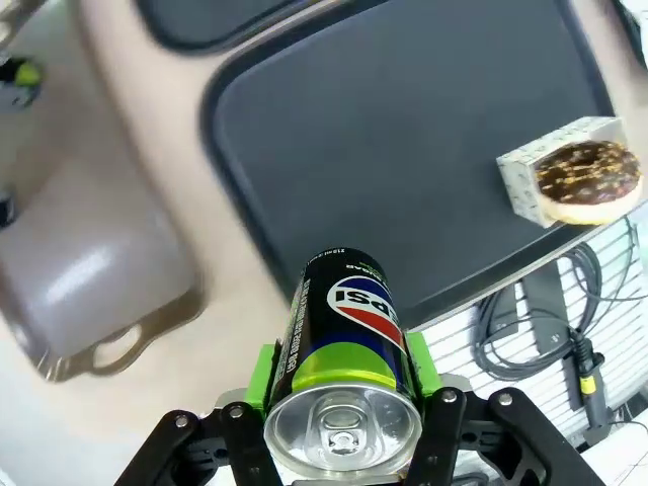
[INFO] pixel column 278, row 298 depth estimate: 32 cm
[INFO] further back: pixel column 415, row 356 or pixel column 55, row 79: pixel column 55, row 79
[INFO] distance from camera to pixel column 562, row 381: 55 cm
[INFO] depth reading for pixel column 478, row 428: 9 cm
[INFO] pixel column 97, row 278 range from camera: 31 cm
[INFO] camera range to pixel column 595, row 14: 22 cm
